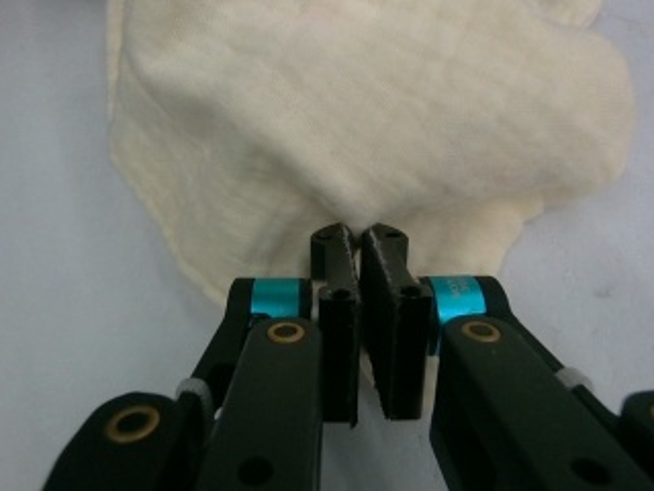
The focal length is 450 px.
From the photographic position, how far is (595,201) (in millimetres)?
111

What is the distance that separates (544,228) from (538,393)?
0.209ft

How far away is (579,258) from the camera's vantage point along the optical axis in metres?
0.112

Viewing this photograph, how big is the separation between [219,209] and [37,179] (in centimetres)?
7.7

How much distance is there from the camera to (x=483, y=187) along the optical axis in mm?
100

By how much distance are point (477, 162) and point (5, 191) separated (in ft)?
0.456

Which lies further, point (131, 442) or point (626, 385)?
point (626, 385)

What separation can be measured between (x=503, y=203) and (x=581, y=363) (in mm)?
39

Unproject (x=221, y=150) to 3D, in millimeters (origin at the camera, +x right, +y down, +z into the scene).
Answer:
(-25, -22, 104)

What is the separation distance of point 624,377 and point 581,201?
40 millimetres

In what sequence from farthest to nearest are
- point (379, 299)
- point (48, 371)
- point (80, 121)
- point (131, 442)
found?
1. point (80, 121)
2. point (48, 371)
3. point (379, 299)
4. point (131, 442)

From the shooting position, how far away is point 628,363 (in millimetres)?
100

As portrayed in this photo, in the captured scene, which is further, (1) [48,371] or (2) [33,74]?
(2) [33,74]

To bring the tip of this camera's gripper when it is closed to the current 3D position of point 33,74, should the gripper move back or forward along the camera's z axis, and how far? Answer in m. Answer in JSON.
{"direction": "forward", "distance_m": 0.046}

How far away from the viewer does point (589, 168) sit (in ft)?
0.337

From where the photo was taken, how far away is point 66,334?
112mm

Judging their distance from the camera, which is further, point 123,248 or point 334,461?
point 123,248

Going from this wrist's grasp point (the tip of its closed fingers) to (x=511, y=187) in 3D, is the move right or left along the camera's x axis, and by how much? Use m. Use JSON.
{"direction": "right", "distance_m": 0.037}

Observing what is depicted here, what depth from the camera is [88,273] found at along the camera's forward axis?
0.391ft

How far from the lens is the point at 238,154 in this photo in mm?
101

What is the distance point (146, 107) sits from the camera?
12.3cm

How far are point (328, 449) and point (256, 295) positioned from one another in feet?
0.133

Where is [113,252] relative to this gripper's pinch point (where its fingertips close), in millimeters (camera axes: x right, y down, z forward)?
(-64, -4, 9)

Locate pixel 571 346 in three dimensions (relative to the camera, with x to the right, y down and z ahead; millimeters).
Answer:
(55, 23, 102)

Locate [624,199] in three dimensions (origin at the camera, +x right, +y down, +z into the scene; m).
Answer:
(0.077, -0.012, 0.118)

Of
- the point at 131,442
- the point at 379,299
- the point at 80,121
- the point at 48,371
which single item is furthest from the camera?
the point at 80,121

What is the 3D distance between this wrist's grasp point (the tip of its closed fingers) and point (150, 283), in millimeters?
51
